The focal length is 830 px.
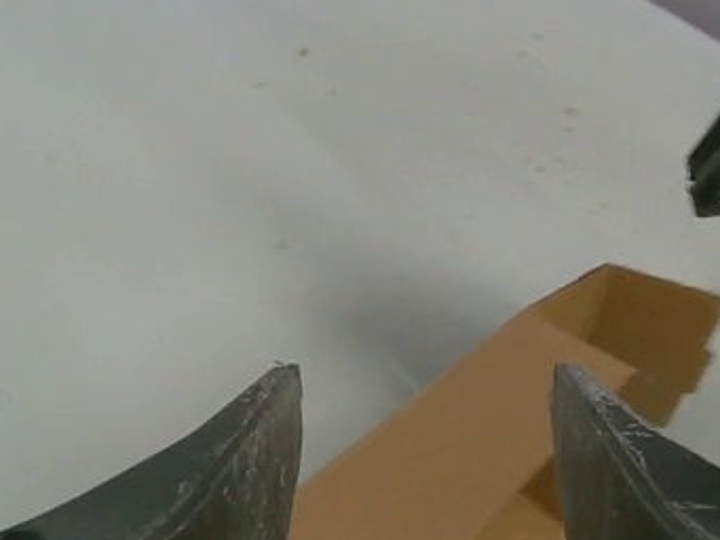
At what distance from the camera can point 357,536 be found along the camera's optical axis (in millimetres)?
212

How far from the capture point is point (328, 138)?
510 millimetres

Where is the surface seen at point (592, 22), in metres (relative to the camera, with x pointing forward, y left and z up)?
(0.698, -0.197, 0.210)

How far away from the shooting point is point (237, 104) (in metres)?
0.522

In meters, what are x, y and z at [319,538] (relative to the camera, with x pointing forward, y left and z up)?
(0.210, 0.010, -0.068)

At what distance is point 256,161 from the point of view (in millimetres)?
481

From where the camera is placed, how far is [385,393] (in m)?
0.369

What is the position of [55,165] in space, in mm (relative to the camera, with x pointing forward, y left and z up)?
(453, 160, 54)

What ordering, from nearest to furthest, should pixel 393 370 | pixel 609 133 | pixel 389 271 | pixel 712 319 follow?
pixel 712 319, pixel 393 370, pixel 389 271, pixel 609 133

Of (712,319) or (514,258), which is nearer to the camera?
(712,319)

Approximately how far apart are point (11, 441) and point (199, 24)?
34.9cm

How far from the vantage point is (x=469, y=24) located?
0.655 metres

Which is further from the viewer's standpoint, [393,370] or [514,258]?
[514,258]

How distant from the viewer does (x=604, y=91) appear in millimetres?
613

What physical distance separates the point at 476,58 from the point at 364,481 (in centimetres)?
45.4

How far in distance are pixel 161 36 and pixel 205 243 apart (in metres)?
0.207

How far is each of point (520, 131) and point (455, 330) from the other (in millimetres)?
200

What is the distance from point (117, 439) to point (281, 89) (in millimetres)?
278

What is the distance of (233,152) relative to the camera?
485mm

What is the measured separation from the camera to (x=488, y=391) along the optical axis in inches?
10.01

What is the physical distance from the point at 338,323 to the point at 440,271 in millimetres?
69

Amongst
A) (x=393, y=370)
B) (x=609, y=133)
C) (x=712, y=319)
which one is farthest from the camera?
(x=609, y=133)

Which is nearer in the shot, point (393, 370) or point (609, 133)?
point (393, 370)
